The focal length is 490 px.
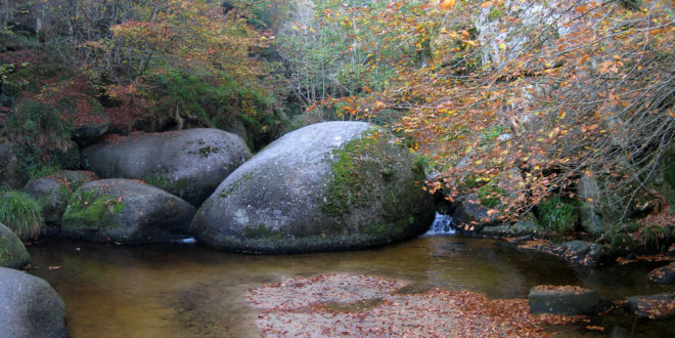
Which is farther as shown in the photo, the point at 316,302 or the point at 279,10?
the point at 279,10

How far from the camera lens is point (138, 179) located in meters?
11.9

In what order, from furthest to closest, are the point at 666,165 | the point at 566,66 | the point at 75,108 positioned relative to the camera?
the point at 75,108 → the point at 666,165 → the point at 566,66

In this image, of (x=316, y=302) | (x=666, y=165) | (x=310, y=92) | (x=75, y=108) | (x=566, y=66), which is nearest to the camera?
(x=566, y=66)

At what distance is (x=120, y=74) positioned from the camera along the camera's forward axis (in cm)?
1340

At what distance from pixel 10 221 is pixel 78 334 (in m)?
5.37

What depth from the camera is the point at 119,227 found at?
10.0 metres

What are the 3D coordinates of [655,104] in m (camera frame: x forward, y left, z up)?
(5.14, -3.34, 0.67)

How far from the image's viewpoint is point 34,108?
11797 mm

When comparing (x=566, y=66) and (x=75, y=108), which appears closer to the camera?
(x=566, y=66)

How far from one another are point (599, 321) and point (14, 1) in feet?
46.8

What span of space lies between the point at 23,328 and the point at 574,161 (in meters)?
6.50

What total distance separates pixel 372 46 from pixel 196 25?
7217mm

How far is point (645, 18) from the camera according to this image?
188 inches

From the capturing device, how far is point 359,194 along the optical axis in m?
9.90

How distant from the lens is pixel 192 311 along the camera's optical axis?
6.26 meters

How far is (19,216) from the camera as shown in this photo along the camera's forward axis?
978 cm

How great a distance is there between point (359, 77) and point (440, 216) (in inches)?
274

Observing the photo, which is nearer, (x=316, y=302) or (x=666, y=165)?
(x=316, y=302)

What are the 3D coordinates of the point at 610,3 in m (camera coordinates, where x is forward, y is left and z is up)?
(5.06, -2.82, 1.71)

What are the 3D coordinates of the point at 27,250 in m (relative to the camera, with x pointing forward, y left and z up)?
(8.70, 5.52, -1.44)

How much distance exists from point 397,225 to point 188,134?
5.90 meters

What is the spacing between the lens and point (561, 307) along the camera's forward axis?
589cm
